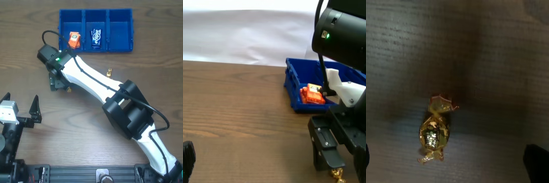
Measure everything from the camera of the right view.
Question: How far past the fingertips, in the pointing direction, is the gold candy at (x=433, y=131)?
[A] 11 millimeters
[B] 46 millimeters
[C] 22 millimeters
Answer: [A]

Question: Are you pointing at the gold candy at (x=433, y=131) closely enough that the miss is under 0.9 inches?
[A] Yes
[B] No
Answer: [A]

